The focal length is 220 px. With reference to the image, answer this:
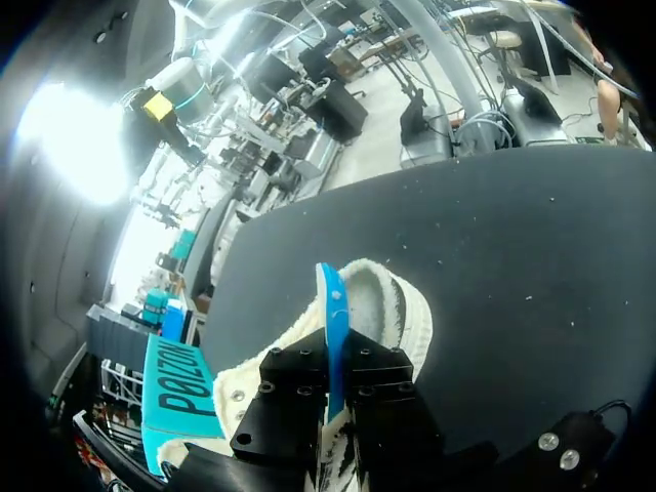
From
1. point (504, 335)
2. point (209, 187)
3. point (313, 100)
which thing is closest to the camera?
point (504, 335)

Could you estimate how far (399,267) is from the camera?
0.176 metres

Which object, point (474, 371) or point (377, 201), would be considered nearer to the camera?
point (474, 371)

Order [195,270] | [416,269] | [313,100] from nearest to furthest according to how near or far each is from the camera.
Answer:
1. [416,269]
2. [195,270]
3. [313,100]

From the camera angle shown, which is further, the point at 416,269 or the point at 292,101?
the point at 292,101

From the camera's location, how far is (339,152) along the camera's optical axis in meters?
1.954

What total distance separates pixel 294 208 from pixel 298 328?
270 millimetres

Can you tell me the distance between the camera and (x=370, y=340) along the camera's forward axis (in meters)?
0.092

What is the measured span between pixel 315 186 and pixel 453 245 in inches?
70.42

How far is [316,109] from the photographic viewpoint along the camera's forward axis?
1.678 metres

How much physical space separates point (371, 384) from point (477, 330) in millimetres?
86

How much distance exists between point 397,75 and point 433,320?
120.2 centimetres

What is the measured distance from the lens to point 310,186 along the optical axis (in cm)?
189.7

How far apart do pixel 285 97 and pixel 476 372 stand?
2265 mm

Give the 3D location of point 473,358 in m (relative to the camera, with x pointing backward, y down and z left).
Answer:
(-0.104, 0.066, -0.087)

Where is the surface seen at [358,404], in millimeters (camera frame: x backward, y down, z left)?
(-62, 53, -8)

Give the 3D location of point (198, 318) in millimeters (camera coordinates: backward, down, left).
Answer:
(-1008, 369, 767)

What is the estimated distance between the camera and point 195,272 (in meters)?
1.051

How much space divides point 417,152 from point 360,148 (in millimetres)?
1094

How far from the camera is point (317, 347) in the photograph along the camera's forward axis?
8.9cm

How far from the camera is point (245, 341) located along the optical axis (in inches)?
12.02

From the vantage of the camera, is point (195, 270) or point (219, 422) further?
point (195, 270)

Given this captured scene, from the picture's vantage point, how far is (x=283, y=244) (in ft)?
1.119
